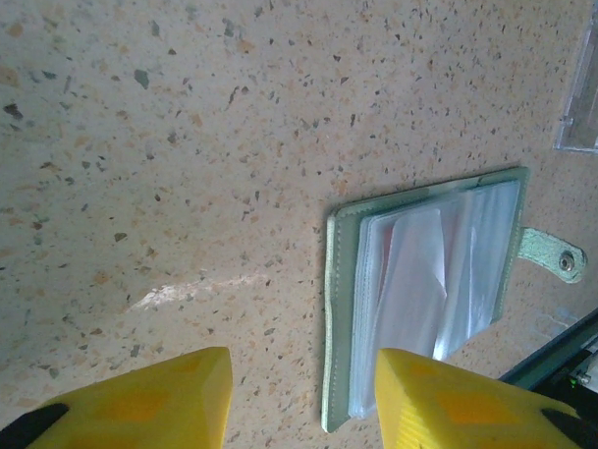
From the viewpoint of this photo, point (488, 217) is 20.2 centimetres away.
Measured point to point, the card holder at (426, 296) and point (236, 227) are 10.2 centimetres apart.
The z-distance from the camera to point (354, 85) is 13.4 centimetres.
